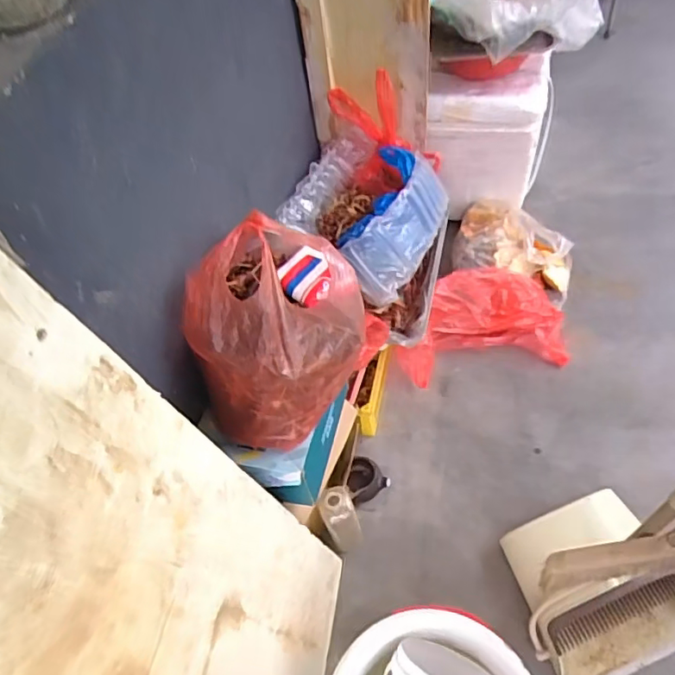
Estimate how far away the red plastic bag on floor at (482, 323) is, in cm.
123.1
